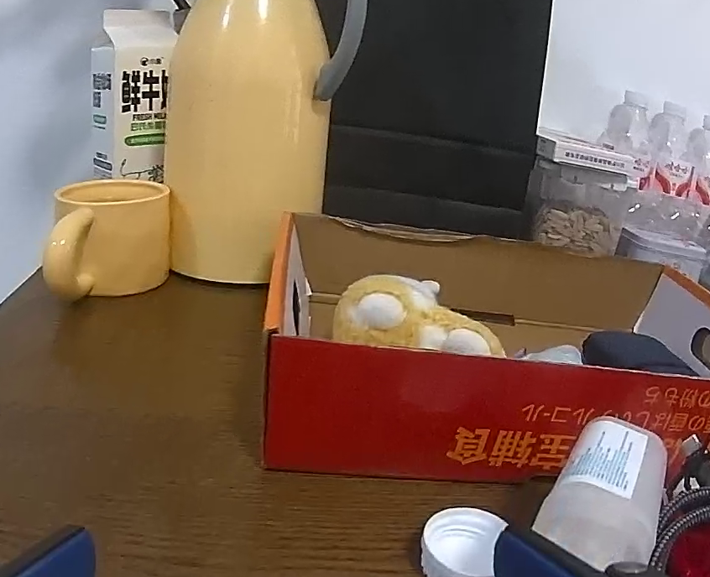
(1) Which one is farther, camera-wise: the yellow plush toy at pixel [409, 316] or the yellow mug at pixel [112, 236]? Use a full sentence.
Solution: Seen from the camera, of the yellow plush toy at pixel [409, 316] and the yellow mug at pixel [112, 236] the further one is the yellow mug.
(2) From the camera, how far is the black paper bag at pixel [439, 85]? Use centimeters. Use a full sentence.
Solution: The distance between the lens and the black paper bag at pixel [439, 85] is 61.6cm.
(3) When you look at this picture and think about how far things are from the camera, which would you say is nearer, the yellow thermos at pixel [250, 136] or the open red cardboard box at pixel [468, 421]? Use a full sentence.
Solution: Measured from the camera, the closer of the yellow thermos at pixel [250, 136] and the open red cardboard box at pixel [468, 421] is the open red cardboard box.
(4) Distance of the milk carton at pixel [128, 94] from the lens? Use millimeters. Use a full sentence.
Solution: The estimated depth of the milk carton at pixel [128, 94] from the camera is 527mm.
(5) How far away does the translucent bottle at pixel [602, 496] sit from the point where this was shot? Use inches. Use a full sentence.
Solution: Relative to the camera, the translucent bottle at pixel [602, 496] sits at a depth of 7.4in.
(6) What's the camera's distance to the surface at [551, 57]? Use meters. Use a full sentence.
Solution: The surface at [551, 57] has a depth from the camera of 0.713m.
